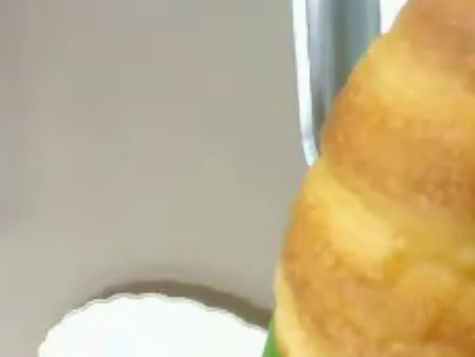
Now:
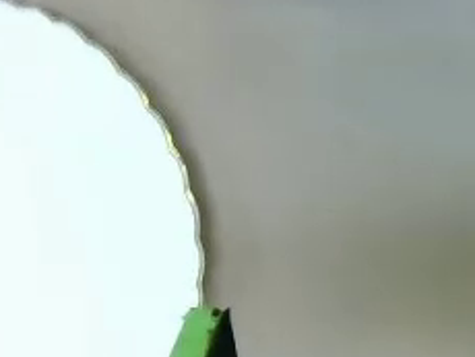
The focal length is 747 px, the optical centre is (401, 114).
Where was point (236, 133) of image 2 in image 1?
out of view
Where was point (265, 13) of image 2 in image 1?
hidden
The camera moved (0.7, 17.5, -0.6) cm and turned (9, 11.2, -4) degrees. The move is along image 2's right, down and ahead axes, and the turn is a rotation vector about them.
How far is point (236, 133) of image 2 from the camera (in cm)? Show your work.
In image 1: out of view, so can't triangulate
Depth by eye ≈ 30.7 cm
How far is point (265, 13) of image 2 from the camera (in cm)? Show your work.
In image 1: hidden, so can't triangulate
Depth by eye ≈ 30.4 cm
